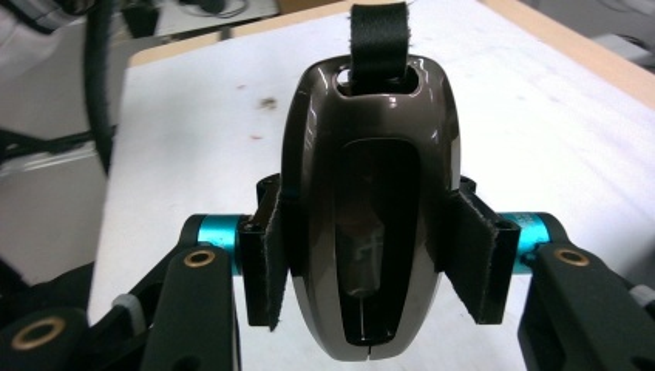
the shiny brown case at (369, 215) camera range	8cm
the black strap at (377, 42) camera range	7cm
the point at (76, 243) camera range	114cm
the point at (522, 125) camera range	31cm
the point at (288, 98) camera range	38cm
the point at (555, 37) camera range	44cm
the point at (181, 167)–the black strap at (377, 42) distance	29cm
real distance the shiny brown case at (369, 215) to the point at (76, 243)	138cm
